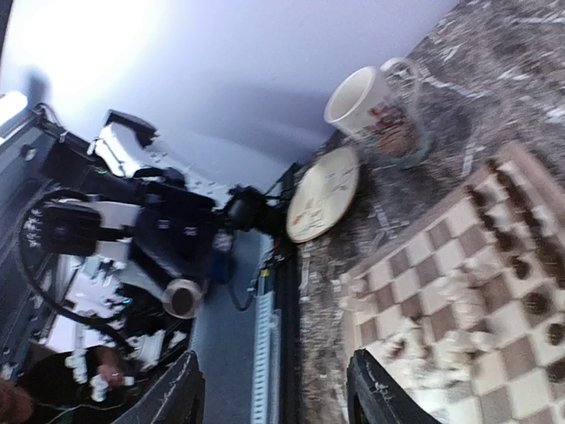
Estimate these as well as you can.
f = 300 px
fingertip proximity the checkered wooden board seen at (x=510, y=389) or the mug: the checkered wooden board
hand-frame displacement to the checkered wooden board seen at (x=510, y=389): right: 177 mm, down: 97 mm and forward: 18 mm
